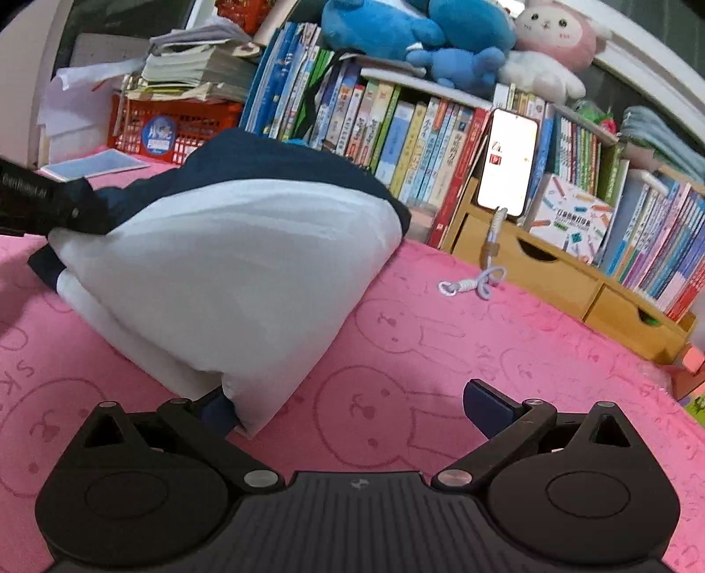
Work out how far the spot at (x=350, y=67) is from the camera's viewpoint.
1: 96.4 centimeters
2: 150.2 centimeters
3: 61.9 centimeters
4: 39.7 centimeters
Answer: 4: 39.7 centimeters
Range to the spot at (x=304, y=397)?
1: 8.8 centimeters
2: 17.5 centimeters
Answer: 2: 17.5 centimeters
What's the depth to the spot at (x=551, y=110)?
1: 164.5 centimeters
2: 18.2 centimeters
3: 38.0 centimeters
4: 79.0 centimeters
Answer: 3: 38.0 centimeters
whether the spot at (x=581, y=381) is farther from the viewer than the spot at (x=510, y=288)
1: Yes
2: No
Answer: 2: No
From the camera, how far is the spot at (x=321, y=109)?
1: 43.0 centimeters
2: 90.9 centimeters
Answer: 1: 43.0 centimeters
